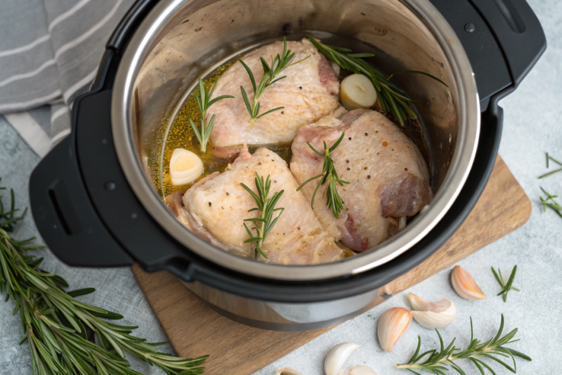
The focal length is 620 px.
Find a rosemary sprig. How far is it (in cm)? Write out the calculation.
Position in the image: (377, 78)
Edge pixels: (306, 35), (416, 116)
Size in pixels = sqrt((416 - 306)^2 + (116 - 35)^2) = 137 px
True size ≈ 10.2 cm
Depth = focal length * true size / size in pixels = 620 * 10.2 / 137 = 46.2 cm
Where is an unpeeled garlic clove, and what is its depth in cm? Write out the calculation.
Position in the image: (432, 312)
Edge pixels: (412, 306), (454, 318)
Size in pixels = sqrt((454 - 412)^2 + (318 - 306)^2) = 44 px
True size ≈ 3.3 cm
Depth = focal length * true size / size in pixels = 620 * 3.3 / 44 = 46.5 cm
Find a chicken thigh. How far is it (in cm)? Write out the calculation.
Position in the image: (234, 203)
Edge pixels: (169, 196), (345, 252)
Size in pixels = sqrt((345 - 169)^2 + (252 - 196)^2) = 185 px
True size ≈ 12.4 cm
Depth = focal length * true size / size in pixels = 620 * 12.4 / 185 = 41.6 cm
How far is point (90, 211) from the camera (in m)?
0.342
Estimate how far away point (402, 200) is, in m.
0.417
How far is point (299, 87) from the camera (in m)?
0.448
